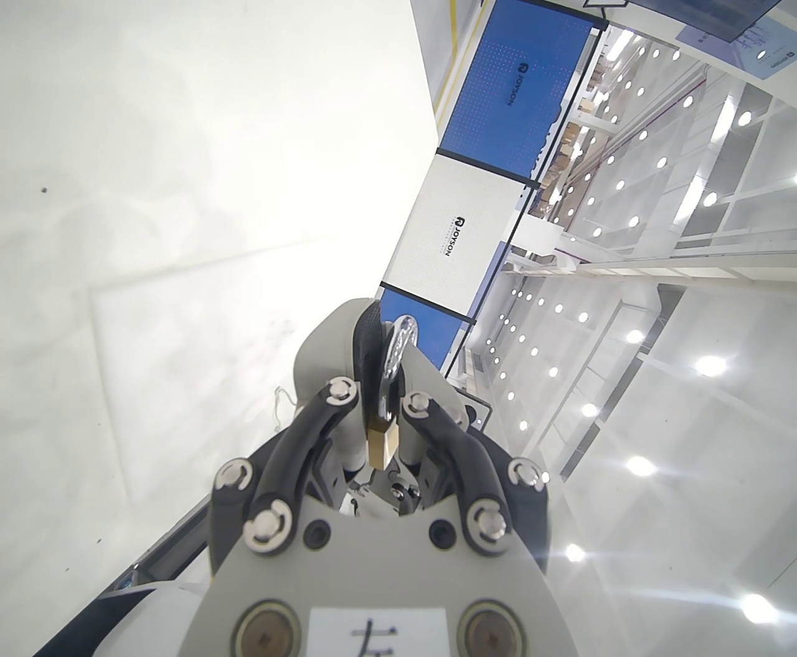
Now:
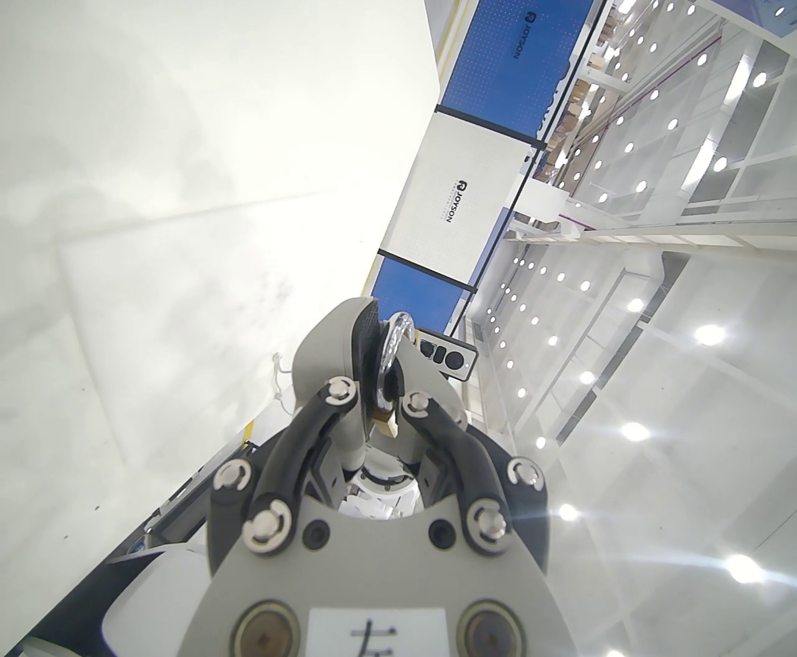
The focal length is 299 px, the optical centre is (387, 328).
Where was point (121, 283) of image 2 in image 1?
[143, 326]
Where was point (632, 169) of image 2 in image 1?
[625, 205]
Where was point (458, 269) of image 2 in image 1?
[457, 301]
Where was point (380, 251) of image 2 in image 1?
[381, 283]
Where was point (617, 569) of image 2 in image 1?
[627, 613]
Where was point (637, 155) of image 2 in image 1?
[628, 191]
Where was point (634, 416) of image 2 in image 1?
[639, 450]
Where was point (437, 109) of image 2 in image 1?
[437, 152]
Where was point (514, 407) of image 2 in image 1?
[516, 440]
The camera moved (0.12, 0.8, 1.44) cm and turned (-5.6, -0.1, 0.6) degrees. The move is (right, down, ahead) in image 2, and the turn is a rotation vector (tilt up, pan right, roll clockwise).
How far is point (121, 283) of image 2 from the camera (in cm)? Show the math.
Same point in image 1: (143, 326)
Lens distortion: too large to triangulate
Depth by eye ~ 15.8 cm
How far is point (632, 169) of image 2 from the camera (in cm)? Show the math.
Same point in image 1: (625, 205)
Lens distortion: too large to triangulate
Depth by eye ~ 850.1 cm
